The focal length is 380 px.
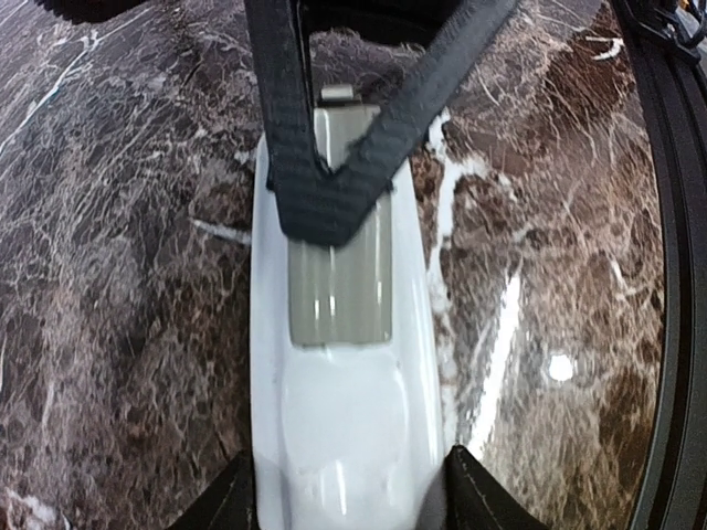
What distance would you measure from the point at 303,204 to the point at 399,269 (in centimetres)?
3.3

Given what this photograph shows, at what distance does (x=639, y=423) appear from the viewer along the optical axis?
96 mm

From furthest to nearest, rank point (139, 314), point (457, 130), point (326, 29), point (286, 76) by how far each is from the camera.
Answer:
1. point (457, 130)
2. point (139, 314)
3. point (326, 29)
4. point (286, 76)

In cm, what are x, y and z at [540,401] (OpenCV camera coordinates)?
(6.1, 4.2, 10.1)

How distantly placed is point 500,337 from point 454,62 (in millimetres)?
81

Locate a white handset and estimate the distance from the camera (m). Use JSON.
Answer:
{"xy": [337, 442], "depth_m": 0.081}

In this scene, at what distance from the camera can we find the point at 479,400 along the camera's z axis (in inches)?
4.04

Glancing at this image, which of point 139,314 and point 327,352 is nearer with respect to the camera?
point 327,352

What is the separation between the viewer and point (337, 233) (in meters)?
0.081

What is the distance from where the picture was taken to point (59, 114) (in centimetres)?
15.5

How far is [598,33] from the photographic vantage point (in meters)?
0.178

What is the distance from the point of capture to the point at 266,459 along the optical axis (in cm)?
8.3

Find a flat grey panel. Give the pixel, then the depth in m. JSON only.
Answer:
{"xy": [343, 298], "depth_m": 0.086}

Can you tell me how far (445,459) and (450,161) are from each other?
10.2 cm

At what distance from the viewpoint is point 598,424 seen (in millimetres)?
97

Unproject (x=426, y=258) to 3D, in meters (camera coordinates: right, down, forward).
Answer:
(0.026, -0.002, 0.119)

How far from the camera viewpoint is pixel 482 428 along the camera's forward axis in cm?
9.9

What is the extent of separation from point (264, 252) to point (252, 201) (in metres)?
0.032

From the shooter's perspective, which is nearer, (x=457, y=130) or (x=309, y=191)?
(x=309, y=191)

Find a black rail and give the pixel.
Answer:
[679,276]
